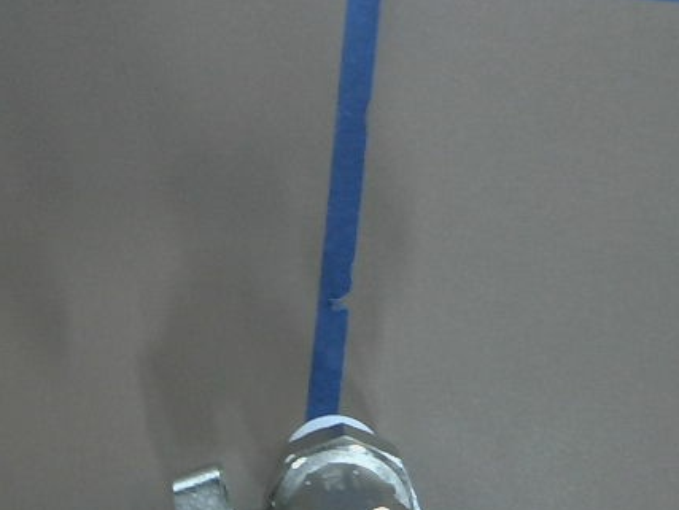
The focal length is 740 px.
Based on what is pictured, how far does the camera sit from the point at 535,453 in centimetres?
23.9

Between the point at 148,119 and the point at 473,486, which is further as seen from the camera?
the point at 473,486

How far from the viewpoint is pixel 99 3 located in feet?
0.694

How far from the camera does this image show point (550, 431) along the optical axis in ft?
0.781

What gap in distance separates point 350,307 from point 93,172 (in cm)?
8.8

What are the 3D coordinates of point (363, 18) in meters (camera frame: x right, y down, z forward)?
(0.007, -0.070, 0.218)

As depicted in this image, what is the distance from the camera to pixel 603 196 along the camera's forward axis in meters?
0.229

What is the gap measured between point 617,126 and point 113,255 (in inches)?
6.21

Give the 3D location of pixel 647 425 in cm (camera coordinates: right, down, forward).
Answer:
(9.7, 5.4, 24.0)

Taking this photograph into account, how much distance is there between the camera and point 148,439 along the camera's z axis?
0.230m

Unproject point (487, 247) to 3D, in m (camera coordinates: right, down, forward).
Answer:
(0.045, -0.003, 0.229)

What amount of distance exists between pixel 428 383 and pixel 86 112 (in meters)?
0.133

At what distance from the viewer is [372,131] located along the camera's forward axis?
22.2 cm

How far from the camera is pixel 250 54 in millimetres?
217

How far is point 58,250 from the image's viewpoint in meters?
0.220

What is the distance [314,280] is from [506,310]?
60 millimetres

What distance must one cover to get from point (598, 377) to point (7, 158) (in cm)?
19.4

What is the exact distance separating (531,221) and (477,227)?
0.017 meters

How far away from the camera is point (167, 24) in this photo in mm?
214
